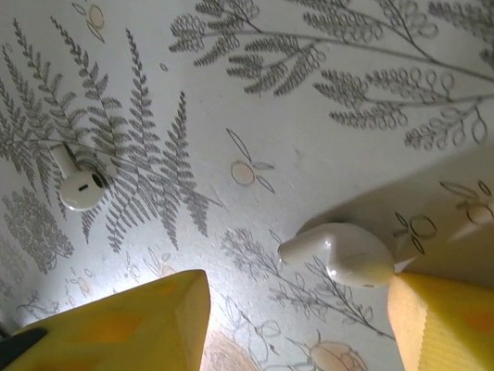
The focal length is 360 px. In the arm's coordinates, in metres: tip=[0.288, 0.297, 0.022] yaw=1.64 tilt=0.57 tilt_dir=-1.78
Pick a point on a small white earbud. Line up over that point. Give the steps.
Small white earbud: pixel (83, 185)
Spot straight below the gripper: (321, 264)
Gap right in the image ~ -0.101 m
Gap up in the image ~ 0.007 m
Image right, in the arm's axes = (cos(yaw), sin(yaw)) = (cos(1.64), sin(1.64)) = (-0.069, 0.998)
Image up, in the arm's axes = (-sin(yaw), cos(yaw)) = (-0.998, -0.069)
Move = gap right * image right + gap up * image up = -0.101 * (-0.069, 0.998) + 0.007 * (-0.998, -0.069) = (0.000, -0.101) m
New position = tip + move = (0.288, 0.297) + (0.000, -0.101) = (0.288, 0.196) m
Distance to move = sqrt(0.000**2 + (-0.101)**2) = 0.101 m
Lined up before the move (within 0.02 m)? 0.101 >= 0.02, so no
